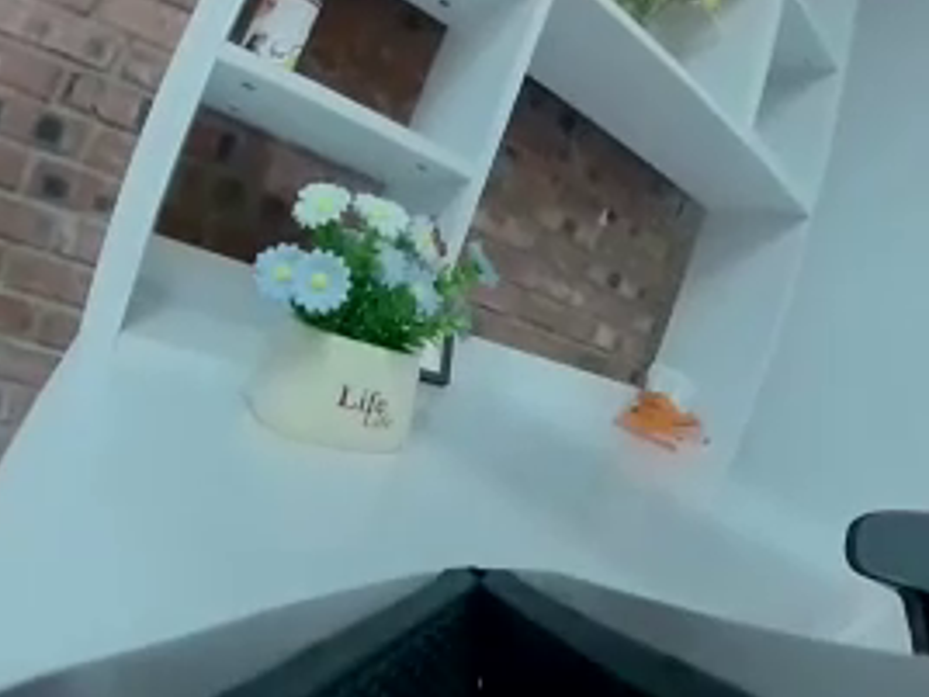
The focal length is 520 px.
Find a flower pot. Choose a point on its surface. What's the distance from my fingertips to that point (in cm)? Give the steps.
Where the fingertips would meet: pixel (515, 561), depth ≈ 11.0 cm
Flower pot: pixel (320, 386), depth ≈ 34.3 cm
Ahead = object depth - fingertip depth = 34.3 - 11.0 = 23.3 cm
Right of the fingertips ≈ -11.5 cm
Down from the fingertips ≈ -0.9 cm
Straight-line distance = √(ahead² + right² + down²) = √(23.3² + (-11.5)² + (-0.9)²) = 26.0 cm
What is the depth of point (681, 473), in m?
0.752
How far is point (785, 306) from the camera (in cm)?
91.3
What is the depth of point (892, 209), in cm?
101.7
